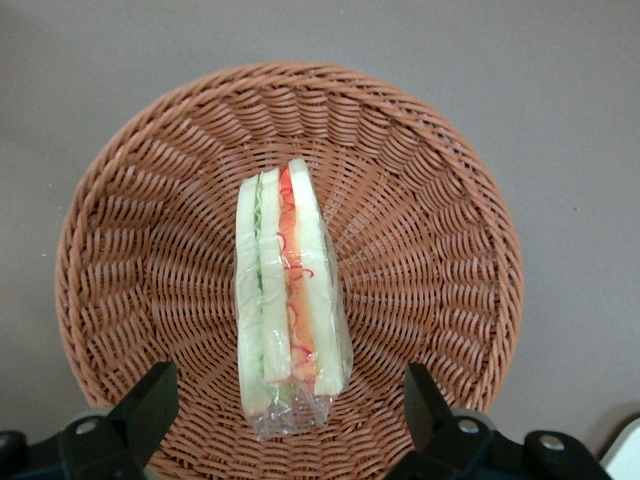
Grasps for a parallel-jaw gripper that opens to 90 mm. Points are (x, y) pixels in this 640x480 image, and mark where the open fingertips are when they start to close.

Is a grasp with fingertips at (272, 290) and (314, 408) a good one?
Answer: No

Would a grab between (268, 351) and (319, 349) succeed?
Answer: No

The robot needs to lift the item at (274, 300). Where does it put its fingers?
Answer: [[216, 294], [354, 271]]

